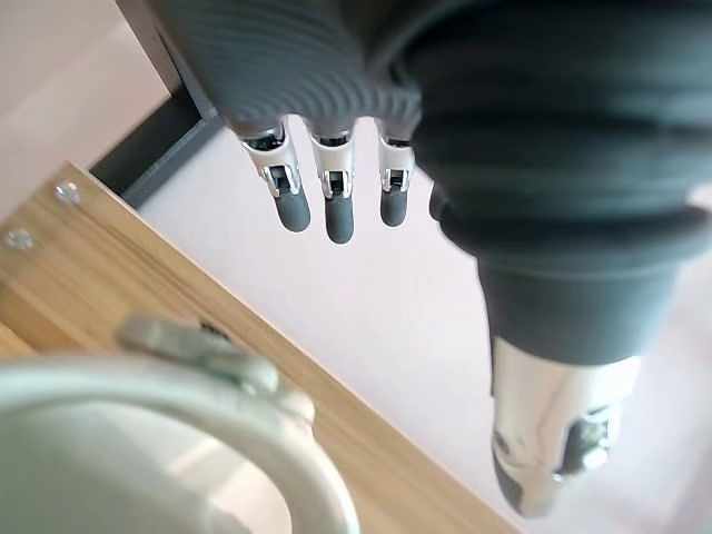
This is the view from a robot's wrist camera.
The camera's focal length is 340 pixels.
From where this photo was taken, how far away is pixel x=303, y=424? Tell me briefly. About 3.9 in.
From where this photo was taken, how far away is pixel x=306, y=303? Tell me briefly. About 7.1 in.
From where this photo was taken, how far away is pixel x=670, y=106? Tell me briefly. About 1.6 in.
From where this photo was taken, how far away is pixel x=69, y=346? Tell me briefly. About 3.6 in.
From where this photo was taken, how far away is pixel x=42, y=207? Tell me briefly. About 5.1 in.
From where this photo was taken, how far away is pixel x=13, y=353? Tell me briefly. About 3.9 in.
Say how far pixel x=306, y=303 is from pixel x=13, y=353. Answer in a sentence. The distance is about 4.3 in.
